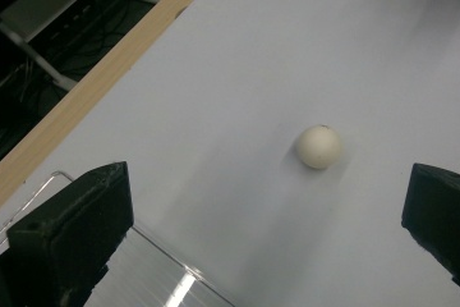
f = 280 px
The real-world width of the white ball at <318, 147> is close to 3.8 centimeters.
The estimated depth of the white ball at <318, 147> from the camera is 24.3 centimeters.
